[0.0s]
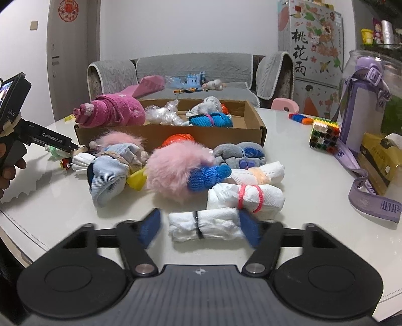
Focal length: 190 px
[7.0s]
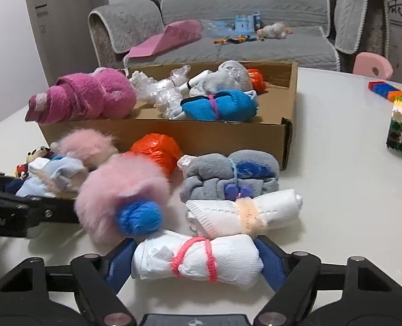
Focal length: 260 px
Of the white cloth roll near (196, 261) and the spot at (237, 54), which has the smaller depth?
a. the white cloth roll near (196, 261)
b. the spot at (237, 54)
a.
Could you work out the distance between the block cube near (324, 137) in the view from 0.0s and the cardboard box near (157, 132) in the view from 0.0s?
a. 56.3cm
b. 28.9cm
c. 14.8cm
b.
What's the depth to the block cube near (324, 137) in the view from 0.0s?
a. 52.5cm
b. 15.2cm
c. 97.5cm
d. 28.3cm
d.
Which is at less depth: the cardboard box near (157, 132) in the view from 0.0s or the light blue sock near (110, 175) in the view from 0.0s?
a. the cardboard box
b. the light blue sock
b.
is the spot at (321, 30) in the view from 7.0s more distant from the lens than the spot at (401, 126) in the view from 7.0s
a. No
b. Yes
b.
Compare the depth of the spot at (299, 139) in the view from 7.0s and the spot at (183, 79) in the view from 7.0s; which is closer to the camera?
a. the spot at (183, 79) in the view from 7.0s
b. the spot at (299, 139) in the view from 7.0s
b.
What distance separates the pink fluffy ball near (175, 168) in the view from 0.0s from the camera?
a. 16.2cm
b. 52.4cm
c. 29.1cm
a.
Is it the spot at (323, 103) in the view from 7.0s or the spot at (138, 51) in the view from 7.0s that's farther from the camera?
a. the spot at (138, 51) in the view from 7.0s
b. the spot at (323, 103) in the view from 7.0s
a.
